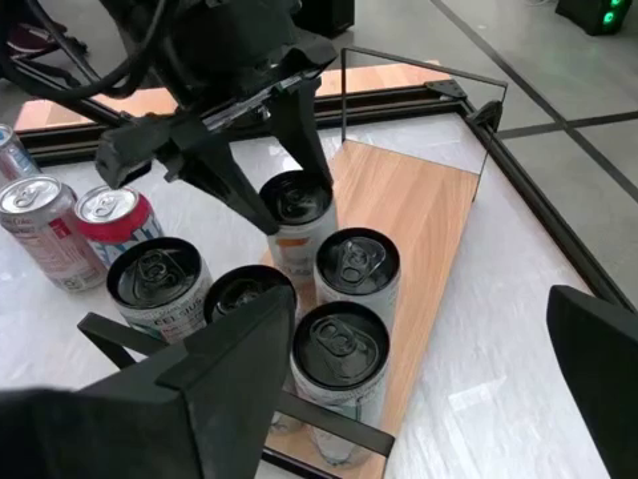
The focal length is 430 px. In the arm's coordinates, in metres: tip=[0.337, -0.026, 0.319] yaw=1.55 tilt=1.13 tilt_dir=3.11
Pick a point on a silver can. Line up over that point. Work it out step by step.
Silver can: at (35, 200)
Spot straight below the gripper: below the picture
Error right in the picture ≈ -0.334 m
Error up in the picture ≈ 0.238 m
Picture right, in the arm's axes = (cos(yaw), sin(yaw)) = (cos(1.55), sin(1.55)) = (0.021, 1.000)
Picture up, in the arm's axes = (-sin(yaw), cos(yaw)) = (-1.000, 0.021)
Move = error right · picture right + error up · picture up = -0.334 · (0.021, 1.000) + 0.238 · (-1.000, 0.021) = (-0.245, -0.329) m
Target = tip + move = (0.337, -0.026) + (-0.245, -0.329) = (0.092, -0.355) m
Distance to move = √((-0.245)² + (-0.329)²) = 0.410 m
Lined up already (within 0.02 m)? 0.410 ≥ 0.02, so no
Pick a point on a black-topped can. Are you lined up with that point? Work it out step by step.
Black-topped can: at (160, 277)
Spot straight below the gripper: below the picture
Error right in the picture ≈ -0.146 m
Error up in the picture ≈ 0.102 m
Picture right, in the arm's axes = (cos(yaw), sin(yaw)) = (cos(1.55), sin(1.55)) = (0.021, 1.000)
Picture up, in the arm's axes = (-sin(yaw), cos(yaw)) = (-1.000, 0.021)
Move = error right · picture right + error up · picture up = -0.146 · (0.021, 1.000) + 0.102 · (-1.000, 0.021) = (-0.105, -0.144) m
Target = tip + move = (0.337, -0.026) + (-0.105, -0.144) = (0.232, -0.170) m
Distance to move = √((-0.105)² + (-0.144)²) = 0.178 m
Lined up (within 0.02 m)? 0.178 ≥ 0.02, so no
